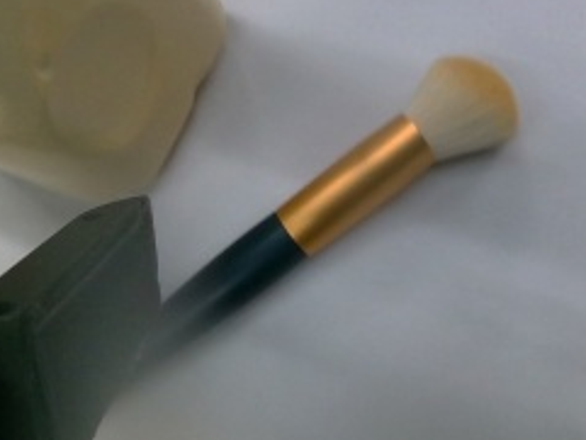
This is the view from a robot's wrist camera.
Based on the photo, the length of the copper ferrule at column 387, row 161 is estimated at 0.05 m.
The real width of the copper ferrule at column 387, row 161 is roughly 0.02 m.
